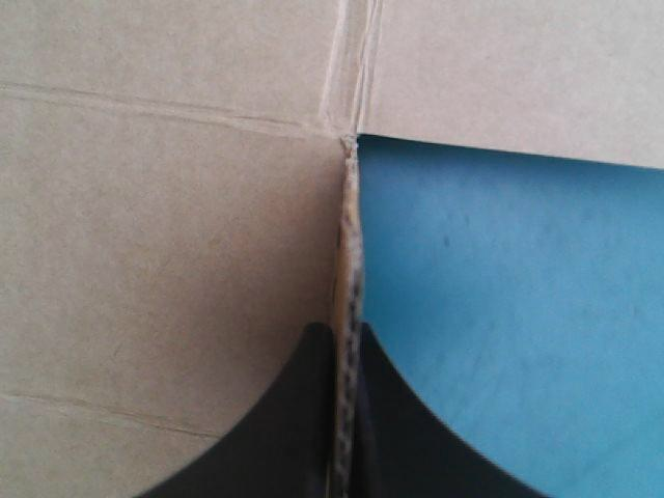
- Quick one: depth of point (319, 449)? [mm] Answer in a sentence.
- From the viewpoint of this photo, point (319, 449) is 73 mm away.
- Which is further off, point (385, 468) or point (578, 292)? Answer in a sentence.
- From the camera's viewpoint, the farther of point (385, 468) and point (578, 292) is point (578, 292).
- 330 mm: is point (133, 265) farther than that from the camera?
- no
